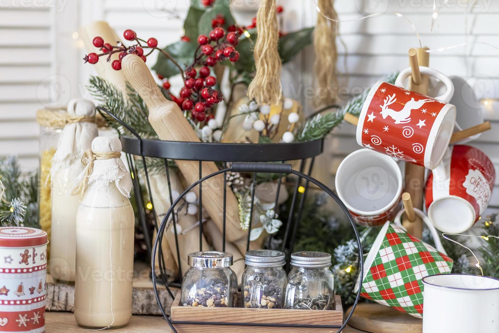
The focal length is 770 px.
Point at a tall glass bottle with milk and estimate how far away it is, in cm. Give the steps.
Location: (104, 239)
Edge pixels: (103, 327), (106, 137)
Span in the image = sqrt((106 - 103)**2 + (327 - 137)**2) = 190 px
Real span ~ 21.9 cm
Distance from the camera = focal length * real span / span in the image = 770 * 21.9 / 190 = 88.8 cm
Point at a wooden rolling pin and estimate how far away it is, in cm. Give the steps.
Location: (184, 132)
Edge pixels: (127, 56), (245, 250)
Span in the image = sqrt((245 - 127)**2 + (250 - 56)**2) = 227 px
Real span ~ 27.1 cm
Distance from the camera = focal length * real span / span in the image = 770 * 27.1 / 227 = 91.9 cm
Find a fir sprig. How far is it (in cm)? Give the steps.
Location: (335, 117)
Edge pixels: (297, 140), (397, 75)
Span in the image = sqrt((397 - 297)**2 + (140 - 75)**2) = 119 px
Real span ~ 15.3 cm
Distance from the camera = focal length * real span / span in the image = 770 * 15.3 / 119 = 99.0 cm
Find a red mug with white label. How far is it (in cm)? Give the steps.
Location: (407, 122)
Edge pixels: (359, 119), (453, 125)
Span in the image = sqrt((453 - 359)**2 + (125 - 119)**2) = 94 px
Real span ~ 10.8 cm
Distance from the camera = focal length * real span / span in the image = 770 * 10.8 / 94 = 88.5 cm
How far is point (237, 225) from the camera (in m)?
0.954
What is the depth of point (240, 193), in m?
0.981
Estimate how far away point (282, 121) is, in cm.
104.9
